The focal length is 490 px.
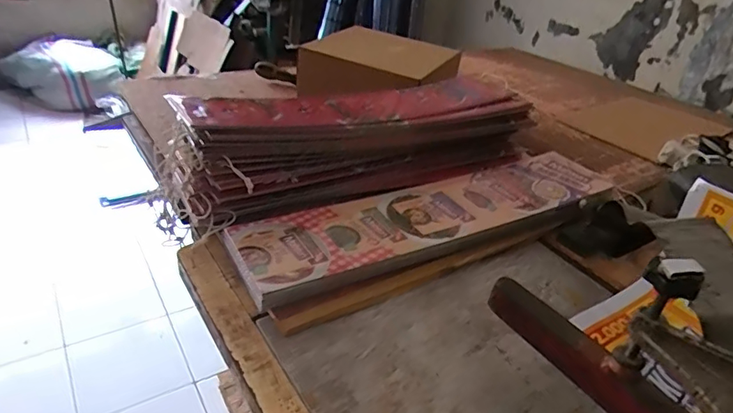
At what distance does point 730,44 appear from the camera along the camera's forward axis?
4.967ft

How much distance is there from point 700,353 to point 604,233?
0.36m

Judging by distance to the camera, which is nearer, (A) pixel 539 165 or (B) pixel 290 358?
(B) pixel 290 358

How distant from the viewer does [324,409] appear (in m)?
0.43

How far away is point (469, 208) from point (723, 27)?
1.39m

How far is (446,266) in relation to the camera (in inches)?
24.02

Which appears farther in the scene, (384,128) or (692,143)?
(692,143)

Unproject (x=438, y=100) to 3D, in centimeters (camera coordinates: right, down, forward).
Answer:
(12.1, -17.8, 83.1)

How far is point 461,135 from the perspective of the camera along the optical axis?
78.3 centimetres

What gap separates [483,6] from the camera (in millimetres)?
2261

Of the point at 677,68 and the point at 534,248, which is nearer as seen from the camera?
the point at 534,248

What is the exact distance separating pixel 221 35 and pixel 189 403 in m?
1.96

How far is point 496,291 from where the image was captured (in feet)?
1.59

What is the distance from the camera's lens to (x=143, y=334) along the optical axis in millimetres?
1815

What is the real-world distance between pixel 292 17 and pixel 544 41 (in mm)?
1231

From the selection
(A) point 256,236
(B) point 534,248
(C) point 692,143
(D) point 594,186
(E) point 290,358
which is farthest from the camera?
(C) point 692,143

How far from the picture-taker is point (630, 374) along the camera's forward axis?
1.266 ft

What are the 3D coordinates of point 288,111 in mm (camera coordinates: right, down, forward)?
(-108, -133, 692)

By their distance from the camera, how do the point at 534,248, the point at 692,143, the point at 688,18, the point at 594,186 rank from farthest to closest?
the point at 688,18
the point at 692,143
the point at 594,186
the point at 534,248

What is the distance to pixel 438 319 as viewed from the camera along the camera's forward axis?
541mm

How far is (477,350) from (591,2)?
5.931 ft

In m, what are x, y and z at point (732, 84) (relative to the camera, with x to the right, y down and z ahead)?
(1.137, -0.380, 1.536)

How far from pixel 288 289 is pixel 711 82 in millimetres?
1669
